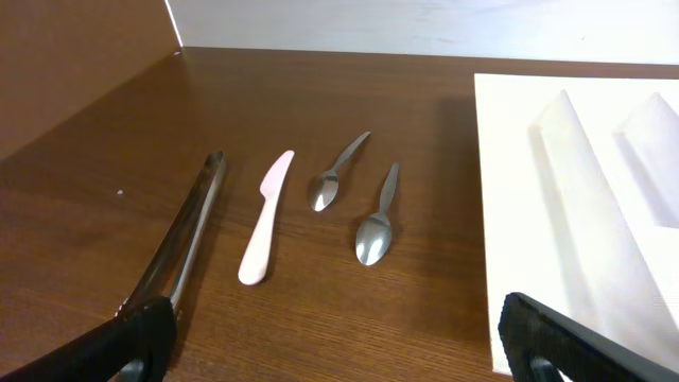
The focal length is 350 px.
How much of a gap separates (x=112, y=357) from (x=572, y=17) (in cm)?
61.3

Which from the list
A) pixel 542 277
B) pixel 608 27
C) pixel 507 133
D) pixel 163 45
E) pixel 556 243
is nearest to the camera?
pixel 542 277

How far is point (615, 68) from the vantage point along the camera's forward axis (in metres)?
0.482

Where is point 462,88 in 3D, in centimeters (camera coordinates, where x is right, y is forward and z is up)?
(16.7, 47.3, 14.2)

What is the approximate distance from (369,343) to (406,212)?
4.85 inches

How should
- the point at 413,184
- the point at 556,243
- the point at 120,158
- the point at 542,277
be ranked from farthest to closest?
the point at 120,158 > the point at 413,184 > the point at 556,243 > the point at 542,277

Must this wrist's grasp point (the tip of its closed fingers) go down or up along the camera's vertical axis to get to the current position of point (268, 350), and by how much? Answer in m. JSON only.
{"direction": "down", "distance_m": 0.071}

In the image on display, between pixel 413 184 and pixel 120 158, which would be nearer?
pixel 413 184

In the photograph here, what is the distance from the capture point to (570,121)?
0.324 m

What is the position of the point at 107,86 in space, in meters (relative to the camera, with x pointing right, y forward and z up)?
(-0.372, 0.545, 0.169)

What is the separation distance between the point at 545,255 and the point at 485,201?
0.253ft

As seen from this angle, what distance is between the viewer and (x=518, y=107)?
386 mm

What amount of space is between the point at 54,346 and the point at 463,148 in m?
0.391

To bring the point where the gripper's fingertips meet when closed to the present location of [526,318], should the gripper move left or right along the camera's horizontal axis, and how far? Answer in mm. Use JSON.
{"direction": "right", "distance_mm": 46}

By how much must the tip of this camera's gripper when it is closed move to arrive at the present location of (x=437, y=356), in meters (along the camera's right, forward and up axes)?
(0.062, 0.121, -0.070)

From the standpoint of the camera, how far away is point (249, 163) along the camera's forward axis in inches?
14.95

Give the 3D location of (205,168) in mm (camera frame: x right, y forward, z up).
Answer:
(-144, 365, 25)

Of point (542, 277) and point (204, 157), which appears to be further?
point (204, 157)

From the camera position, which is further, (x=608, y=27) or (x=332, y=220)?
(x=608, y=27)

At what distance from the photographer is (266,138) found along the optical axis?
1.364 feet

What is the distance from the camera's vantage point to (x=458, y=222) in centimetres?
29.7

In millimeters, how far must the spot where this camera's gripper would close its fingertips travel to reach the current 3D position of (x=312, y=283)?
172

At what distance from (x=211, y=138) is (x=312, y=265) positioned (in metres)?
0.239

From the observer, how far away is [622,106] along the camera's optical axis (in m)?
0.350

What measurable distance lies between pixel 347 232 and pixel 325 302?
6.7cm

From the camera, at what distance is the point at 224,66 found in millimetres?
594

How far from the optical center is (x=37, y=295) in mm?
271
